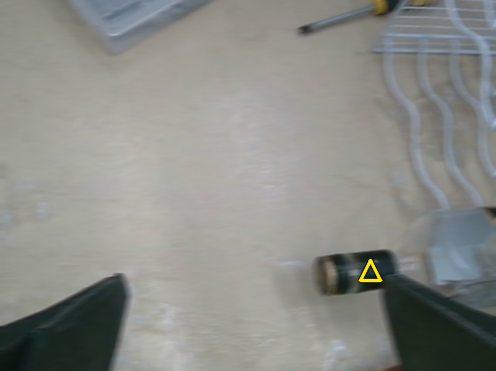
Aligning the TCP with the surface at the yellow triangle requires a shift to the right.
